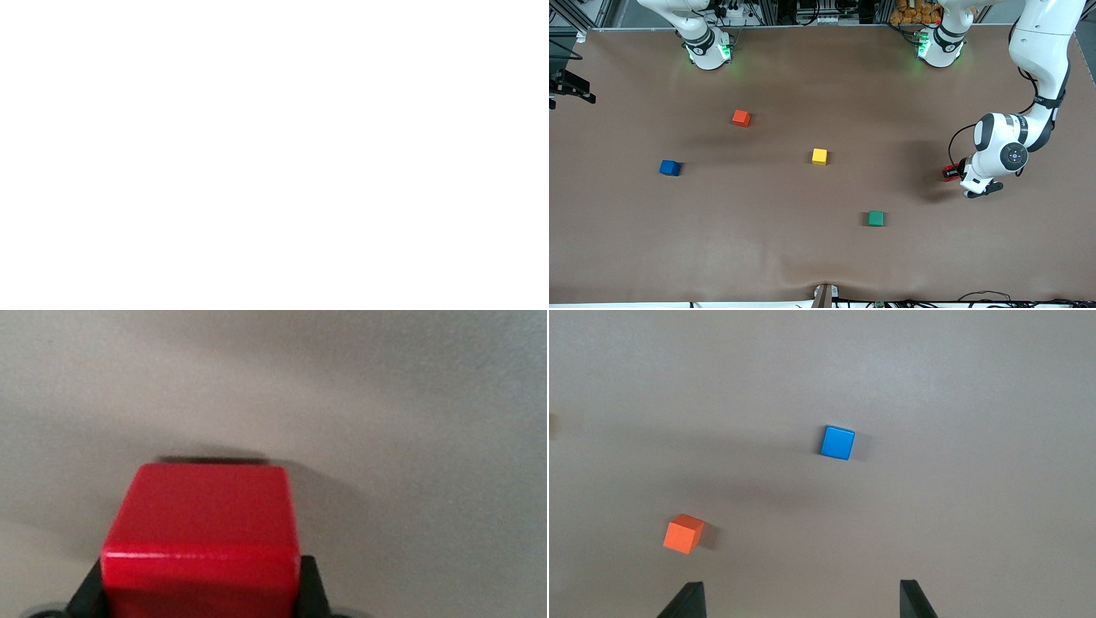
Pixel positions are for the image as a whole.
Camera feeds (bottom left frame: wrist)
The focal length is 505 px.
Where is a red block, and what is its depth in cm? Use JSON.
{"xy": [202, 537], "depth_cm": 12.6}
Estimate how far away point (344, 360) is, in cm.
16.0
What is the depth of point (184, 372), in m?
0.166
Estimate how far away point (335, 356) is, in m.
0.160
